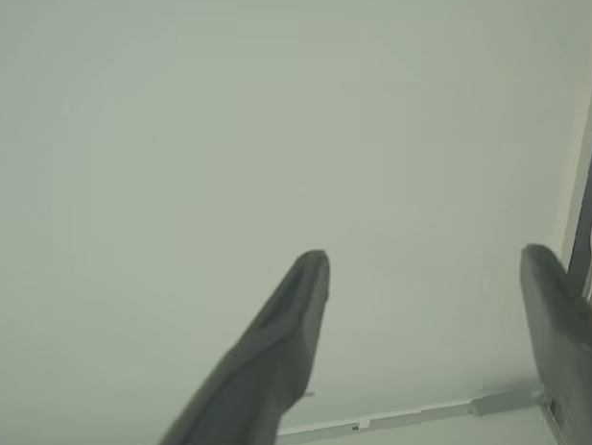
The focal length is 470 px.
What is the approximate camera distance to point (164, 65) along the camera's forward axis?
688mm

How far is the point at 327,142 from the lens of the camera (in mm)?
730

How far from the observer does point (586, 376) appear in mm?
67

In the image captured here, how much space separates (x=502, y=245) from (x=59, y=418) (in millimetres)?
876

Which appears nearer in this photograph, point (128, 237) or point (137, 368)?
point (128, 237)

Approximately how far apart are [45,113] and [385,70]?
0.458 meters

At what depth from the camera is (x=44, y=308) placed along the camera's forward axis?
2.897 feet

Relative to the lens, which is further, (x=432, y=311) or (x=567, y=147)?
(x=432, y=311)

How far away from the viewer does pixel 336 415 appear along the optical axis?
1.000 meters

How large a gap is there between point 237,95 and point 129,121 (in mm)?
150

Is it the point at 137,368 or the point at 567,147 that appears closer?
the point at 567,147

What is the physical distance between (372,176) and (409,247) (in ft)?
0.497

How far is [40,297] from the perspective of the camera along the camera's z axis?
87.3 cm

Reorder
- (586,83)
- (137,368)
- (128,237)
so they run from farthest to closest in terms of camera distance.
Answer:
(137,368) → (128,237) → (586,83)

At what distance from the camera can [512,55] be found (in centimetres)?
65.8

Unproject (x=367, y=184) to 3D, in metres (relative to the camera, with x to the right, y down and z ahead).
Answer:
(0.112, -0.063, 0.761)

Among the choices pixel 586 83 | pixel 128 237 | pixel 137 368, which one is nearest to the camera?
pixel 586 83

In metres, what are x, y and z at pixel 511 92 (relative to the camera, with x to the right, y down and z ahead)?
(0.330, -0.205, 0.685)

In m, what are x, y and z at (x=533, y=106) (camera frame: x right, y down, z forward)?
(0.372, -0.188, 0.692)

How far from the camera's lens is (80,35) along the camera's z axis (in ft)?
2.212

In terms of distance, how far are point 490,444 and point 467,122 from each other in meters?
0.735

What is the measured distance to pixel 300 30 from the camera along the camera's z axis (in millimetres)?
659

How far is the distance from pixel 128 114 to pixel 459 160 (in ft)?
1.588
